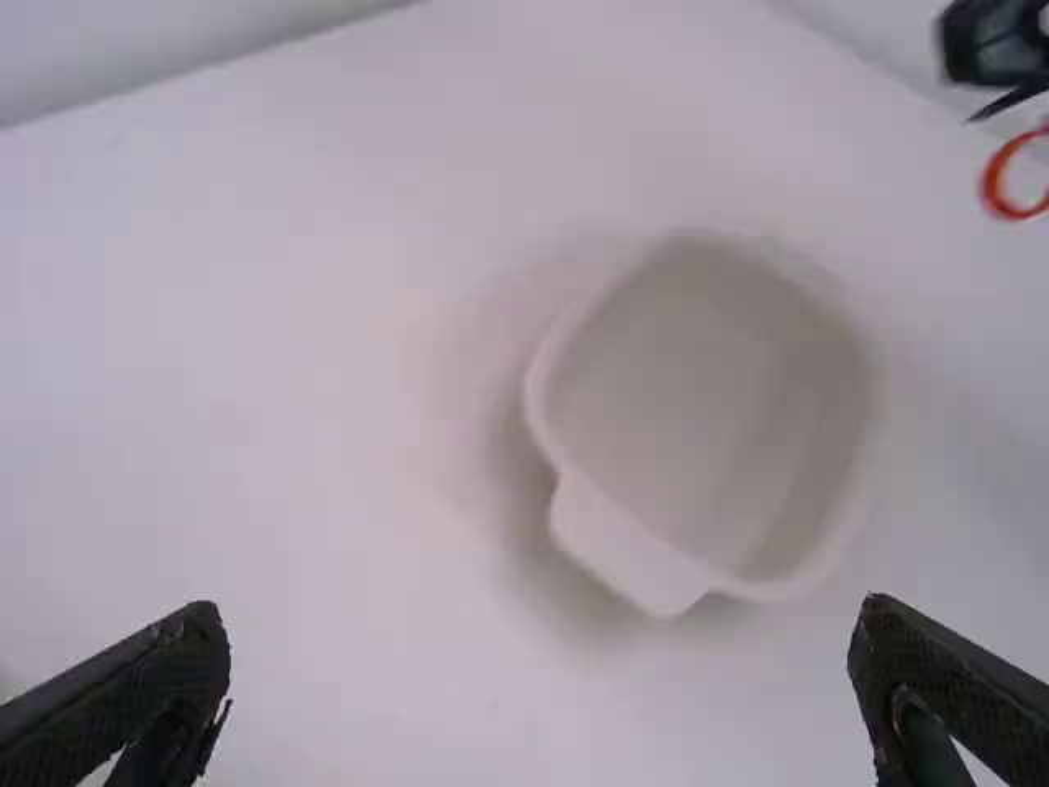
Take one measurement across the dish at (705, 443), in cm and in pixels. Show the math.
Actual span: about 14.7 cm
Opposite edges: (554, 325), (846, 533)
Span in the image = sqrt((846 - 554)^2 + (533 - 325)^2) = 359 px
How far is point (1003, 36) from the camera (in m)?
0.131
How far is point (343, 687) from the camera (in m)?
0.209
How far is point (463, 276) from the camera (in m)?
0.340
